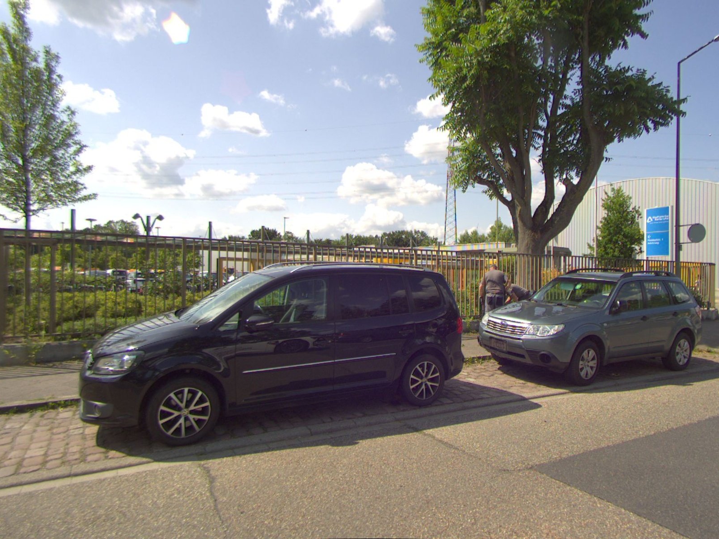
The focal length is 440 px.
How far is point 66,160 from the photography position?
8.72m

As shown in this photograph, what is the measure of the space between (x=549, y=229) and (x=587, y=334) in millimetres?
7035

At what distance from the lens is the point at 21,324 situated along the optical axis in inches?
316

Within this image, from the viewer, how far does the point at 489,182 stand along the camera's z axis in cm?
1430

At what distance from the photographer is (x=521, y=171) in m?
12.8

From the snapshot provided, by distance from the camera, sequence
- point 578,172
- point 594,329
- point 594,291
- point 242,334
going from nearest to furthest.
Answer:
point 242,334
point 594,329
point 594,291
point 578,172

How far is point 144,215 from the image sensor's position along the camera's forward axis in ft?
59.4

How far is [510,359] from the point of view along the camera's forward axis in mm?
7691

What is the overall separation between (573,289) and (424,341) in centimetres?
446

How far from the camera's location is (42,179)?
321 inches

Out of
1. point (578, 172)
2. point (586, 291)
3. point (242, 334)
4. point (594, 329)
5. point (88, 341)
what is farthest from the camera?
point (578, 172)

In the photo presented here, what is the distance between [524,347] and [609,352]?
168 cm

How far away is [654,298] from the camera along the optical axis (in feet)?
25.8

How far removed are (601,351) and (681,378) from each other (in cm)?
117

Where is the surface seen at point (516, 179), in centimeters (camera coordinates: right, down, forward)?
(479, -264, 1335)

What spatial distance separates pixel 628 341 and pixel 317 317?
212 inches

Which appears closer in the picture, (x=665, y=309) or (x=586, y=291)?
(x=665, y=309)

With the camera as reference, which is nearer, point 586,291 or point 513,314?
point 513,314

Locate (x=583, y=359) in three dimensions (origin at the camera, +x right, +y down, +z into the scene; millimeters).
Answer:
(3358, 1286, 6485)

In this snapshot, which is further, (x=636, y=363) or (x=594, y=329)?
(x=636, y=363)

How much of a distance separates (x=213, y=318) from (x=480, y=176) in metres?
12.0

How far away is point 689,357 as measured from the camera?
26.9 ft

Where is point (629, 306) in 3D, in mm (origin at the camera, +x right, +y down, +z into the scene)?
(4424, 572, 7068)
